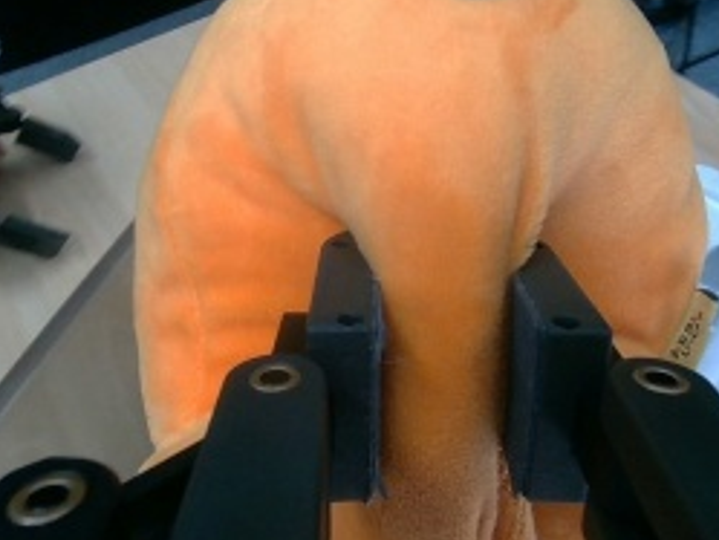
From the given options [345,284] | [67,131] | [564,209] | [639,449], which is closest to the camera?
[639,449]

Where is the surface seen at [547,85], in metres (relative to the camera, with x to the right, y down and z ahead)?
(0.028, -0.027, 0.092)

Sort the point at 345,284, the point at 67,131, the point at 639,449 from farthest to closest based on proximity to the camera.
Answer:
the point at 67,131 → the point at 345,284 → the point at 639,449

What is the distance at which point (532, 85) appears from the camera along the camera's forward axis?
0.090m

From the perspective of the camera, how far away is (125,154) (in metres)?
0.478

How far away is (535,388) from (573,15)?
0.059 meters

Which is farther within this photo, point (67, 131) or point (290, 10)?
point (67, 131)

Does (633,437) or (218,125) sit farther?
(218,125)

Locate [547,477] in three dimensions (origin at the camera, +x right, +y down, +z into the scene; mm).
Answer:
(25, 28, 85)

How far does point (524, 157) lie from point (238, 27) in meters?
0.052

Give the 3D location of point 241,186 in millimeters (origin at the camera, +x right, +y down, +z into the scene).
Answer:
(-20, -14, 107)

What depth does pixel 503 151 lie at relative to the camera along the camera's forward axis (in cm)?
8.9

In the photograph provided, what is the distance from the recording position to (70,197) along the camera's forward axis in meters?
0.454

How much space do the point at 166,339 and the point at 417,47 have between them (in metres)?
0.073

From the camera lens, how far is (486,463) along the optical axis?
94 millimetres

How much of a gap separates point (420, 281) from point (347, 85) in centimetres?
3.0

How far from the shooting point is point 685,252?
0.424 ft

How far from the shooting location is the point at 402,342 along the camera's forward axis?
9.3 centimetres

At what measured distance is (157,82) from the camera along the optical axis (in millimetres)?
530

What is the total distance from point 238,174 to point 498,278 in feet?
0.153

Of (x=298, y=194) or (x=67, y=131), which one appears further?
(x=67, y=131)

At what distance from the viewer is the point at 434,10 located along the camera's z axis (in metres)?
0.090

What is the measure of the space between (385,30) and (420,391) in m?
0.053
